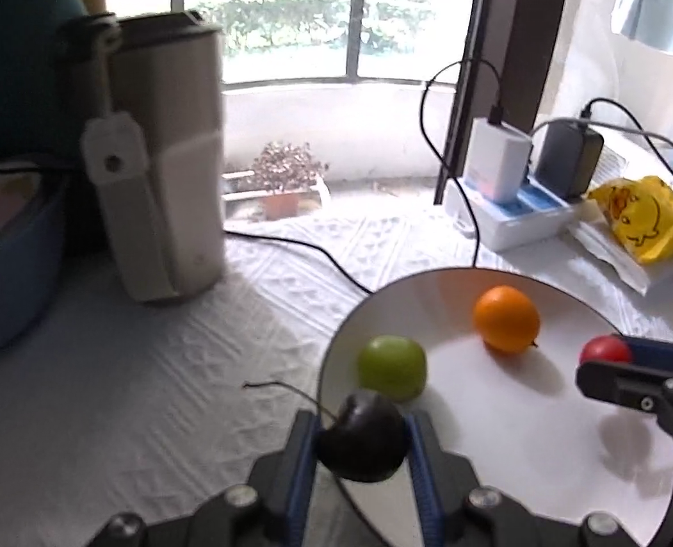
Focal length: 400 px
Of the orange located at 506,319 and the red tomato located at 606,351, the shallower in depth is the red tomato.
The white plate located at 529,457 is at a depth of six inches.
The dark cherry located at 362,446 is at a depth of four inches.
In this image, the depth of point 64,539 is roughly four inches.
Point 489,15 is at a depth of twelve inches.
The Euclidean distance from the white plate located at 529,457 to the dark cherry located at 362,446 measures four inches.
